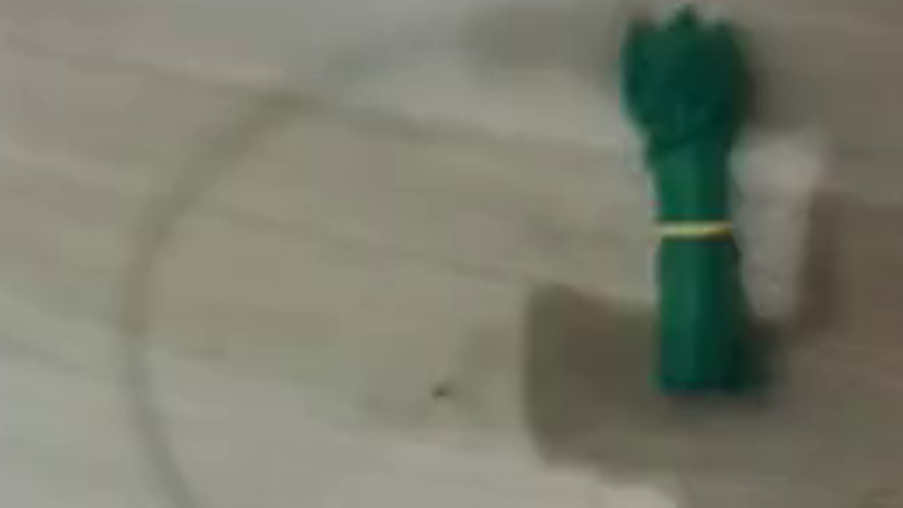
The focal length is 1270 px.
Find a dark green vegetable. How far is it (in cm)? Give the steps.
Pixel: (691, 201)
Endpoints: (683, 8), (698, 393)
Apparent span = sqrt((698 - 683)^2 + (393 - 8)^2) = 385 px
True span ≈ 9.7 cm
Distance from the camera = focal length * true span / apparent span = 1270 * 9.7 / 385 = 32.0 cm
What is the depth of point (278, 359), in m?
0.37
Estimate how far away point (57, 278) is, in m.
0.37
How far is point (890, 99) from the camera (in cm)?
33.8
